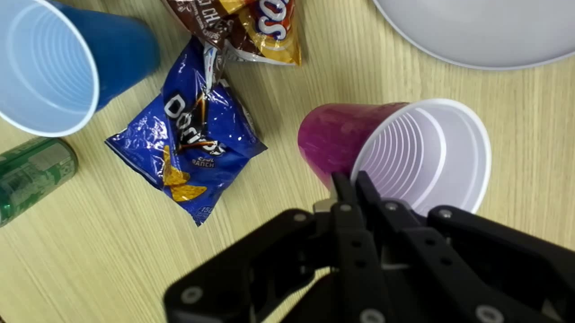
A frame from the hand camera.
1. Quick check: how far is the magenta plastic cup near column 330, row 137 from the blue plastic cup near column 123, row 58?
0.160 m.
2. Quick check: how far is the surface at column 391, row 275 from the surface at column 63, row 76?
0.279 m.
3. Quick check: how far is the surface at column 471, row 148 from the surface at column 269, row 104?
0.193 m.
4. Quick check: how far is the surface at column 368, row 54 from the surface at column 432, row 230?
0.232 m.
5. How far off is the blue plastic cup near column 123, row 58 from whoever took this picture?
0.238 m.
